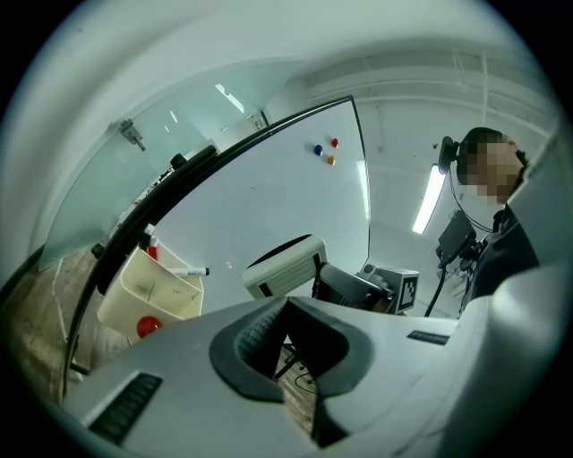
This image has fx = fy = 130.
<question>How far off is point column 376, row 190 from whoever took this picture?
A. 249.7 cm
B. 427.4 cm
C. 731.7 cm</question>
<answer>A.</answer>
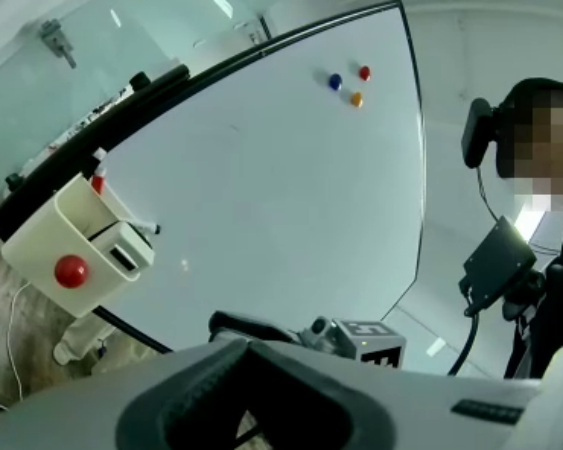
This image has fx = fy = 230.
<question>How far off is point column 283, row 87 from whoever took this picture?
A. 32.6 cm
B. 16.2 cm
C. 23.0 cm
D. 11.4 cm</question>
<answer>A.</answer>
